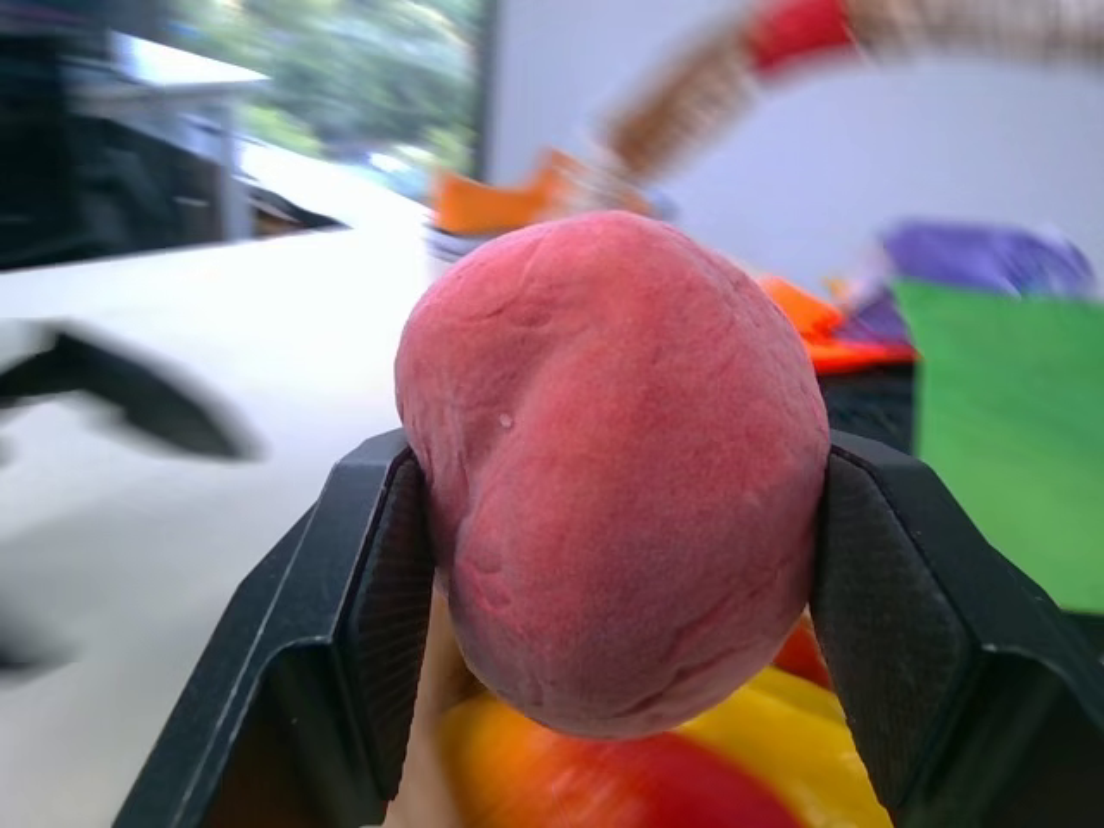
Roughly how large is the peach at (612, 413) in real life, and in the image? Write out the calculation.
Physical size ≈ 6.3 cm
Edges: (565, 221), (686, 717)
Size in the image = √((686 − 565)² + (717 − 221)²) = 511 px
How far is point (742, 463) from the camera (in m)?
0.07
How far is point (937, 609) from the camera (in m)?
0.06
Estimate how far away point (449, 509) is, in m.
0.08
